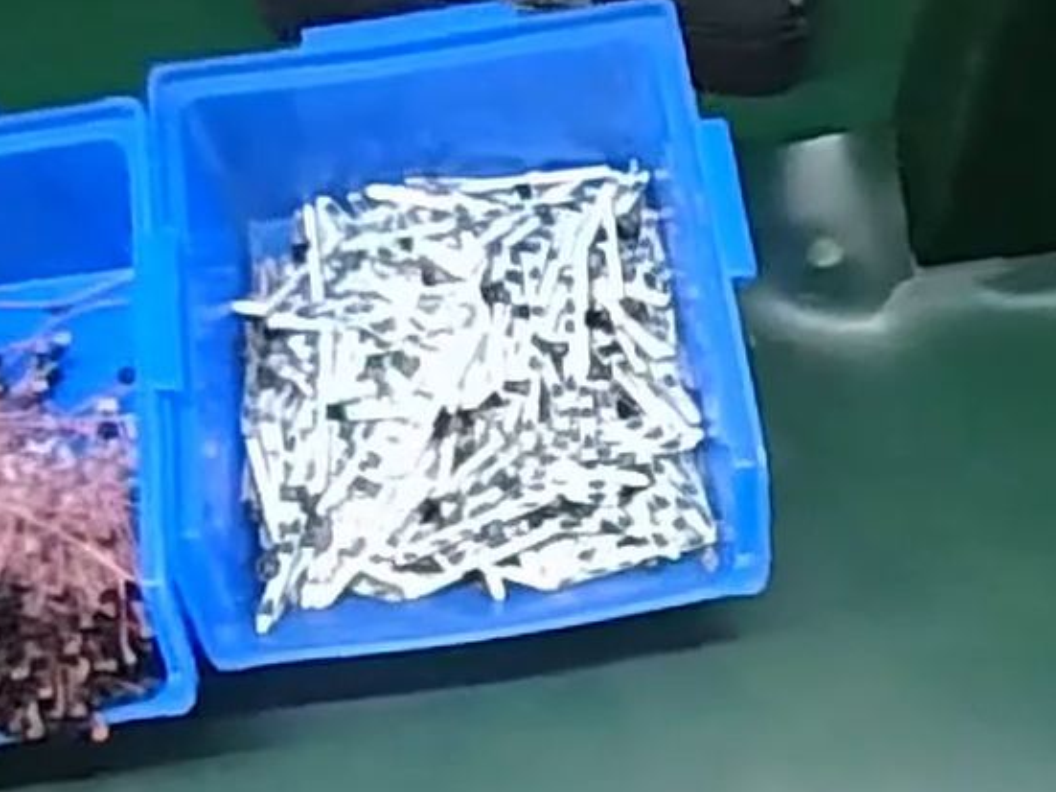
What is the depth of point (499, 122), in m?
0.32
